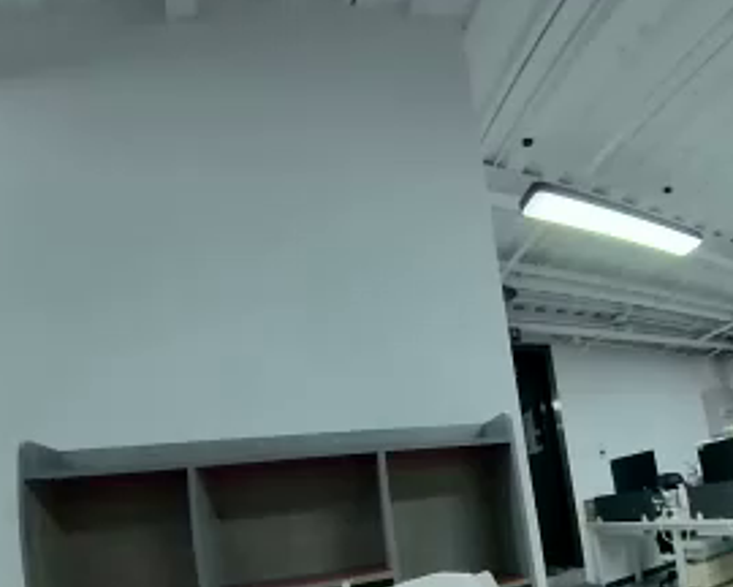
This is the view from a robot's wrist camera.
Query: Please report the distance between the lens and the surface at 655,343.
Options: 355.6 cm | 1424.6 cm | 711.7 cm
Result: 355.6 cm
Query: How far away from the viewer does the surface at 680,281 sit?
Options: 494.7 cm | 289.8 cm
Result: 289.8 cm
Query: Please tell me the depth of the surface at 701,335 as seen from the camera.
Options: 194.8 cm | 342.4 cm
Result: 342.4 cm
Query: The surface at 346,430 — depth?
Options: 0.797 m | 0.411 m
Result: 0.797 m
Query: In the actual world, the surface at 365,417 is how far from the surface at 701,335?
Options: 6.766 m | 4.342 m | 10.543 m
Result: 4.342 m
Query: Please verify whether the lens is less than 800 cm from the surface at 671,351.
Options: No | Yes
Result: Yes
